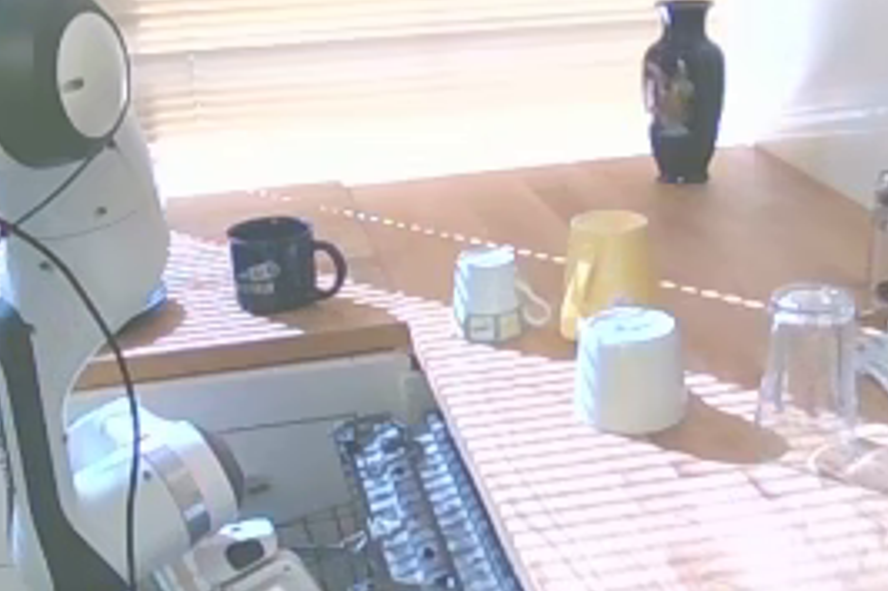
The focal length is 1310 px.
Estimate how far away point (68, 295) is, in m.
0.869
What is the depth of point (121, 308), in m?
0.895
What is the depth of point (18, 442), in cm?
90.5
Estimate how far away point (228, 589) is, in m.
1.110
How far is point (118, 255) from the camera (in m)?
0.871
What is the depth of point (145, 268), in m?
0.893
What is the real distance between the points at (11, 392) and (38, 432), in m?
0.035
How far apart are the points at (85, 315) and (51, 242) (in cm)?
5.6
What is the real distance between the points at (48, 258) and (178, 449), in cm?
20.5
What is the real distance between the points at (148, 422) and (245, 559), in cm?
14.6
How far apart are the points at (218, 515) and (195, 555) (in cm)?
8.9
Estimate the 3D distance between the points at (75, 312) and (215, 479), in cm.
19.2
